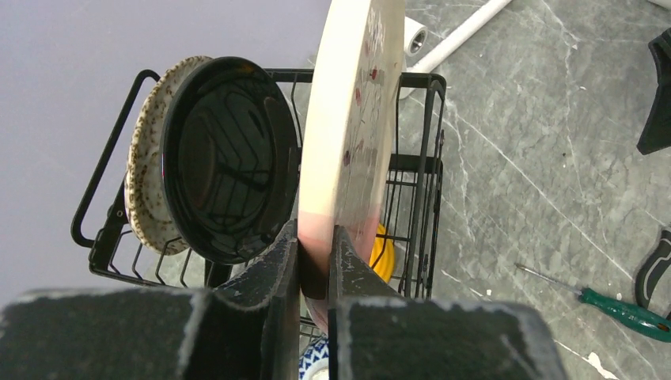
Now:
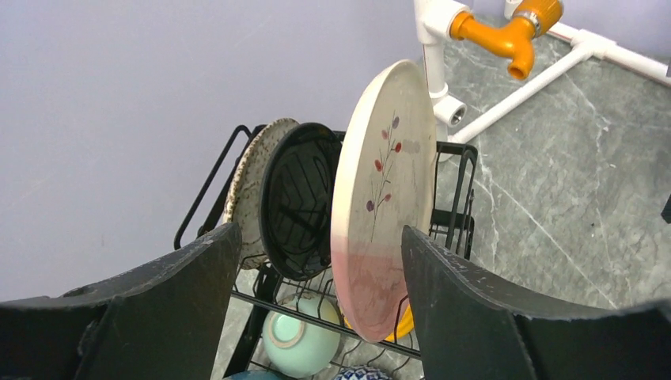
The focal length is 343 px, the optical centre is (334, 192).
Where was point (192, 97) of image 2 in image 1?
[76, 39]
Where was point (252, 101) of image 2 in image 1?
[165, 41]
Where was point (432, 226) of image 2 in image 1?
[395, 174]
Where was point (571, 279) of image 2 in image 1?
[544, 215]
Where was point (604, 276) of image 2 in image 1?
[576, 208]
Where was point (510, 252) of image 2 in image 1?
[481, 192]
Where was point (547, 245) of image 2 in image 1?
[519, 180]
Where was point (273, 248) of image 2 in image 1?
[192, 229]
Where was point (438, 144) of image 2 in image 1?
[401, 75]
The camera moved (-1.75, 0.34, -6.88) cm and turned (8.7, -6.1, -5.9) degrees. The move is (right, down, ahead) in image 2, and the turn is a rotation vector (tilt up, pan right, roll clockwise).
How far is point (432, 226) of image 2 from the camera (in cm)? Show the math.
In image 1: (395, 174)
Lens distortion: small
Without the rotation = (395, 174) rotated by (-8.7, 6.1, 5.9) degrees = (433, 235)
Shift in y = 235 - 226 = 9 px, too small to triangulate
Depth ~ 52.8 cm
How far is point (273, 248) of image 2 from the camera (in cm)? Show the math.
In image 1: (192, 229)
Lens distortion: small
Without the rotation = (192, 229) rotated by (-8.7, 6.1, 5.9) degrees = (225, 268)
Shift in x = 225 - 273 = -48 px
Pixels from centre = 225 - 334 = -109 px
Depth = (focal length * move right - pixels from centre * move ahead) / shift = (343 * (-1.75) - (-109) * (-6.88)) / (-48) = (-600.25 - 749.92) / (-48) = -1350.17 / (-48) = 28.1 cm
